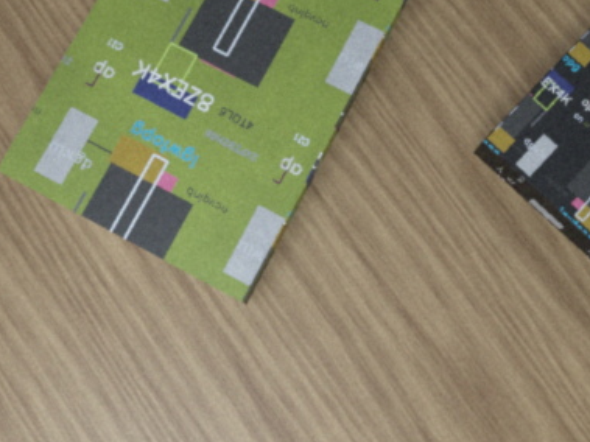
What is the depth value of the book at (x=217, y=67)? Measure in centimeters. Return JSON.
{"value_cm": 57.4}
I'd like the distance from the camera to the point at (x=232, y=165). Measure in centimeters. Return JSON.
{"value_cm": 56.7}
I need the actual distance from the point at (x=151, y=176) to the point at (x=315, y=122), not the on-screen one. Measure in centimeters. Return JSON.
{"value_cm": 10.1}
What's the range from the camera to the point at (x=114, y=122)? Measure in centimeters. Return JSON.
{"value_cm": 57.1}
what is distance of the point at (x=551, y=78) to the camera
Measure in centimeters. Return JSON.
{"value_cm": 56.5}
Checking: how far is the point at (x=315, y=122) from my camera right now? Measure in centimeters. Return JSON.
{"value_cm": 56.9}
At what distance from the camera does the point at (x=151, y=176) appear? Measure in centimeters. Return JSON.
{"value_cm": 56.7}
